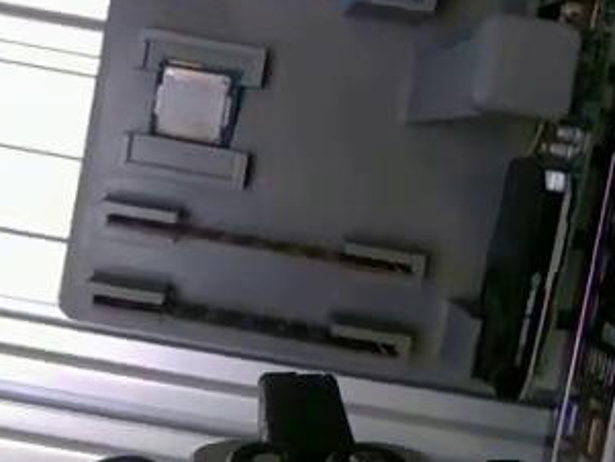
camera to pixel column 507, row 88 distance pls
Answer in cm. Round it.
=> About 24 cm
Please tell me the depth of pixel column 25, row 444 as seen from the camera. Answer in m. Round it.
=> About 0.38 m
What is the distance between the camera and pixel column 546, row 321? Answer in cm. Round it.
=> About 31 cm
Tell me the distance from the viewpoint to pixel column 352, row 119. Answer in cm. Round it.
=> About 37 cm
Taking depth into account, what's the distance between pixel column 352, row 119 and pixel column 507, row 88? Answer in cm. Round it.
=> About 14 cm
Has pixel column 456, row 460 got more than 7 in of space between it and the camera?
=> Yes
